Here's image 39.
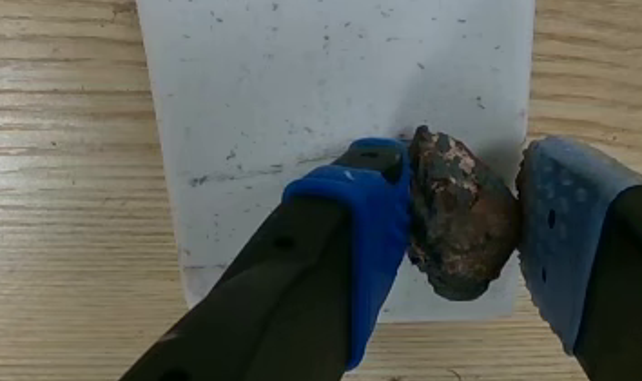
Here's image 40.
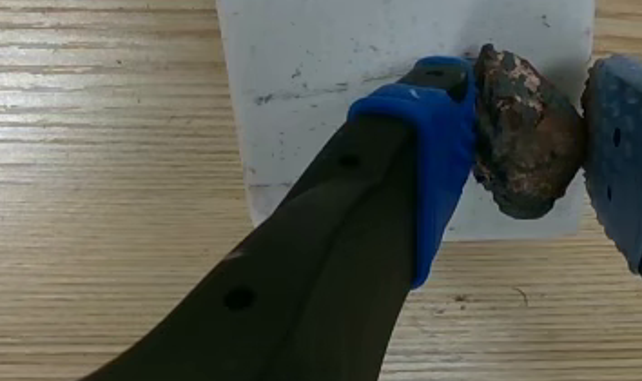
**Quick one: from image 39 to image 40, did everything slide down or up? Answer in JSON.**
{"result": "up"}

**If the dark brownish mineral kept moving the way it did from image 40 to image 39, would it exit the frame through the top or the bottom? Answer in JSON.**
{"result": "the bottom"}

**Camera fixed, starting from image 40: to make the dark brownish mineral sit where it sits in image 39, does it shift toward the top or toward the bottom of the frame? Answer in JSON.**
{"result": "toward the bottom"}

